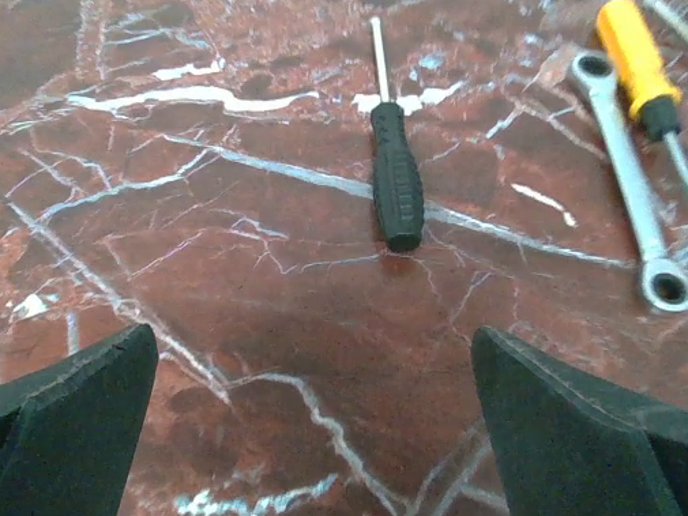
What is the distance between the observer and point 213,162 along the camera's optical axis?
245mm

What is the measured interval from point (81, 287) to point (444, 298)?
14.7cm

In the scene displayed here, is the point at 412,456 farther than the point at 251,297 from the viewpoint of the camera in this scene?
No

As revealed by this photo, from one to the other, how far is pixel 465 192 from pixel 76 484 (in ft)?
0.617

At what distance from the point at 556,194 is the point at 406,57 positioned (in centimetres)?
10.5

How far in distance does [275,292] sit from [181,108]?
0.369 ft

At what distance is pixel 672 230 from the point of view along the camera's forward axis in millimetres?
227

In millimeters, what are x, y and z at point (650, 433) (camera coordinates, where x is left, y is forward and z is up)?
(-42, 74, -24)

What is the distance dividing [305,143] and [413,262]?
78 mm

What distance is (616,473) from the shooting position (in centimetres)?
8.0

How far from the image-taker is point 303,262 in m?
0.220

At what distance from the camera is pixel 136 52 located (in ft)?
0.918

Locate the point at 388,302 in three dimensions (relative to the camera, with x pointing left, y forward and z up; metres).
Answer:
(-0.017, 0.211, -0.018)

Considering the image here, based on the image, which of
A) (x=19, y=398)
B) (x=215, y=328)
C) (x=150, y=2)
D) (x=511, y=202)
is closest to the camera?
(x=19, y=398)

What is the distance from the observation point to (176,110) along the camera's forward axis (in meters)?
0.259

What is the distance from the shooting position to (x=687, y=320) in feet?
0.685

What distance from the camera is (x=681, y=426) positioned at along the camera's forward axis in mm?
77

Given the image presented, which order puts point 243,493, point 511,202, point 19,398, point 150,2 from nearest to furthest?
point 19,398
point 243,493
point 511,202
point 150,2

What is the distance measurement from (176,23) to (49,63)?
70 mm

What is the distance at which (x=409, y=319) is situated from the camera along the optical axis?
208 millimetres

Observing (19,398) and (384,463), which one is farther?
(384,463)

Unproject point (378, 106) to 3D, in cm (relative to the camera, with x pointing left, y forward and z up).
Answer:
(-1.5, 24.5, 6.8)

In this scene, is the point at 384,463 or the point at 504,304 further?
the point at 504,304
